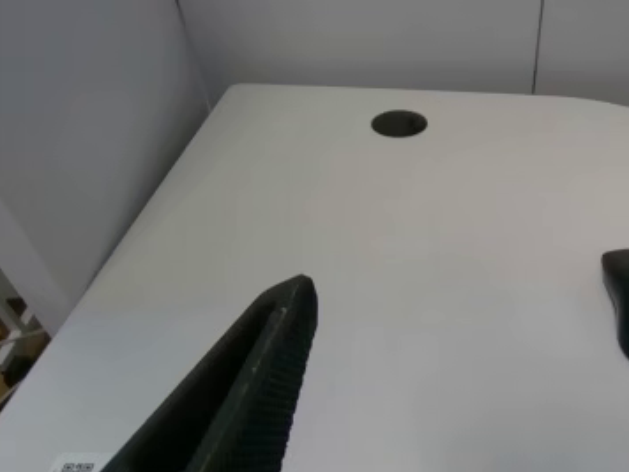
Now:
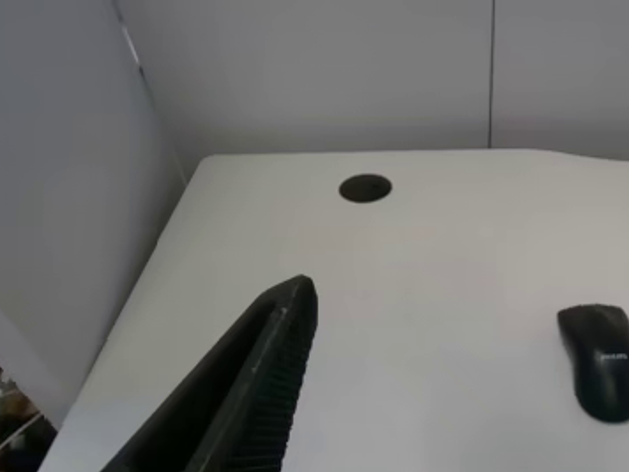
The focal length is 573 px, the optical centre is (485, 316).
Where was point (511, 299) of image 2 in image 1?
[550, 241]
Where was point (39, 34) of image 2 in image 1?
out of view
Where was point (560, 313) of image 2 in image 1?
[606, 255]
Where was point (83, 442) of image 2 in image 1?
[77, 352]
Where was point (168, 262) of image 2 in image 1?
[185, 182]
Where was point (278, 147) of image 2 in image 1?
[309, 82]
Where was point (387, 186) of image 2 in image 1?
[423, 123]
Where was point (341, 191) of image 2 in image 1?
[373, 125]
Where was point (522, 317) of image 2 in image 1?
[561, 260]
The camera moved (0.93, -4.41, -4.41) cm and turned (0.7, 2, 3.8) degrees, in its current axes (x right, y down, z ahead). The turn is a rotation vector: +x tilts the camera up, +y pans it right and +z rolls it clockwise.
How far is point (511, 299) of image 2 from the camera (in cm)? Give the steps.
Same point in image 1: (550, 241)
Lens distortion: small
Without the rotation = (550, 241) rotated by (-0.7, -2, -3.8) degrees = (525, 245)
Parallax in y = 245 − 299 = -54 px
Pixels from centre = 245 − 316 = -71 px
Depth = (focal length × move down − pixels from centre × move ahead) / parallax = (573 × (-4.41) − (-71) × (-4.41)) / (-54) = (-2526.93 − 313.11) / (-54) = -2840.04 / (-54) = 52.6 cm
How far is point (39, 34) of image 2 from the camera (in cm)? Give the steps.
Same point in image 1: out of view, so can't triangulate
Depth ≈ 45.2 cm
